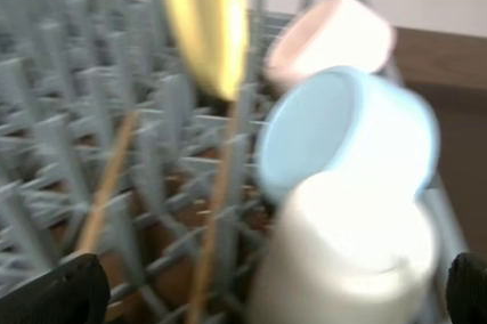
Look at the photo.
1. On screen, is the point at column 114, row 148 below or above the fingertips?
above
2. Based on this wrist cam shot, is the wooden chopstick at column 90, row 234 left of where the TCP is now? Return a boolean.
true
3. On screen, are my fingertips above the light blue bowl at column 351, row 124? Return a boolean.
false
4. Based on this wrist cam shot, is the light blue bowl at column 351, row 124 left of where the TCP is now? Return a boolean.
false
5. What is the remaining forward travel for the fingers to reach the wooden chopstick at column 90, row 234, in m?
0.067 m
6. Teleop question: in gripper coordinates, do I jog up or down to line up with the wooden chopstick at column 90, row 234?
down
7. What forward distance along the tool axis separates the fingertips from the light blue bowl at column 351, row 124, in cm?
11.1 cm
